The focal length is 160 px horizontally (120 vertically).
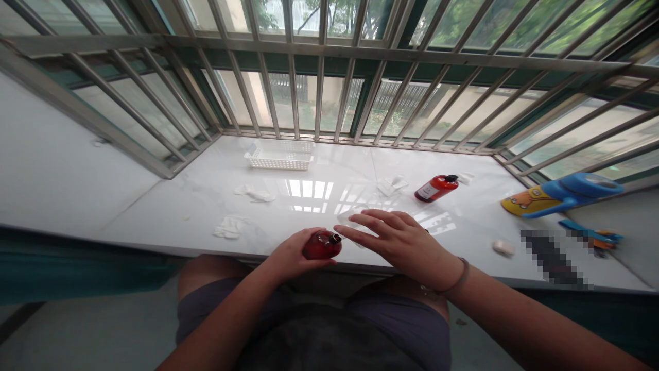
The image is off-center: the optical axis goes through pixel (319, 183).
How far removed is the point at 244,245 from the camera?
43.4cm

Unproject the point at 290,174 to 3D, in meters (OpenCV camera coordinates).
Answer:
(-0.126, -0.052, 0.699)

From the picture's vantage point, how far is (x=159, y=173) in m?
0.570

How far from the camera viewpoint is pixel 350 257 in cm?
46.1

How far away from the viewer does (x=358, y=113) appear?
73.2 cm

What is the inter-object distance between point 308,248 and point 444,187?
0.465 meters

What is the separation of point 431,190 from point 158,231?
0.885m

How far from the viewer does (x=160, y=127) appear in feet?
4.302

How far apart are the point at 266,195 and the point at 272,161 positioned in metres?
0.190

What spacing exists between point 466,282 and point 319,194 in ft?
3.868

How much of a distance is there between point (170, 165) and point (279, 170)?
427 mm

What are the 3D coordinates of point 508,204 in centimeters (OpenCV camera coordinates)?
(66.7, 9.9, 55.9)

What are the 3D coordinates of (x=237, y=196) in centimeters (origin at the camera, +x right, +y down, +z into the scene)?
(-28.3, 6.0, 54.9)

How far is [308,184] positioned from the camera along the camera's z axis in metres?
1.238

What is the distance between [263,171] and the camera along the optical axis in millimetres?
673

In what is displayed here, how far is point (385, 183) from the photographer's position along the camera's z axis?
0.629m

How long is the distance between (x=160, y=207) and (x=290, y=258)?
527 millimetres

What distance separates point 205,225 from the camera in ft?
1.557
